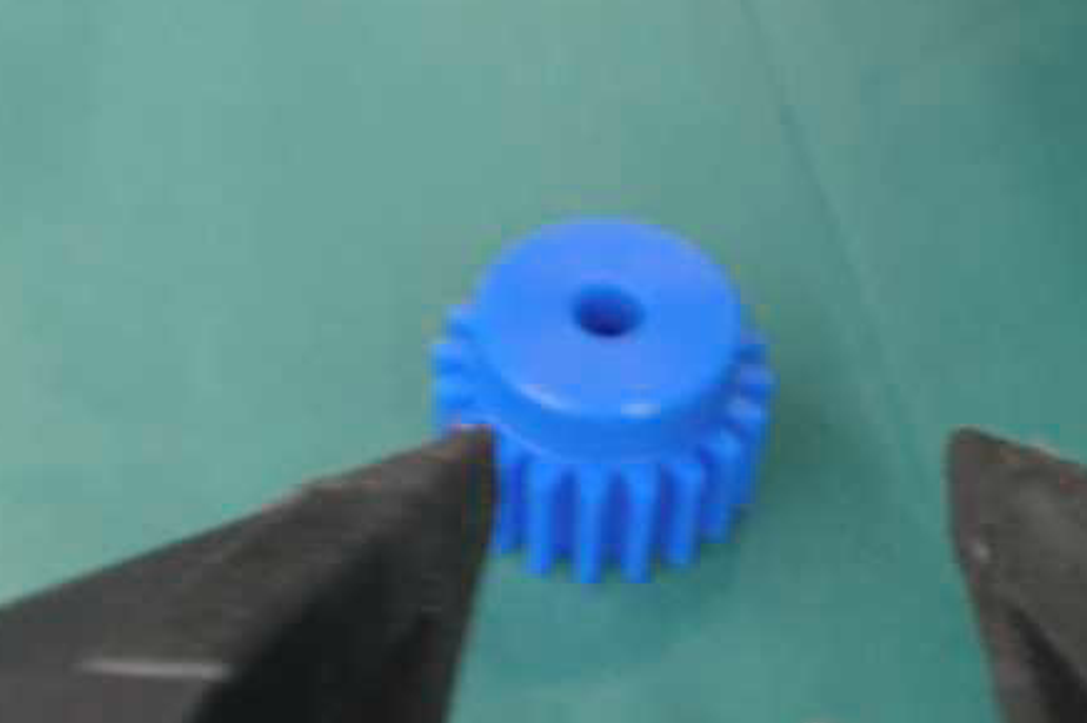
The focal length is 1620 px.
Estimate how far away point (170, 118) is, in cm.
38.3
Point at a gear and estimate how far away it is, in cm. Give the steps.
Position in the image: (609, 357)
Edge pixels: (531, 234), (682, 563)
Apparent size = √((682 − 531)² + (563 − 234)²) = 362 px
Actual size ≈ 6.9 cm
Distance from the camera = focal length × actual size / apparent size = 1620 × 6.9 / 362 = 30.9 cm
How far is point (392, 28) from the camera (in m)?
0.413
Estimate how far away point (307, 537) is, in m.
0.107
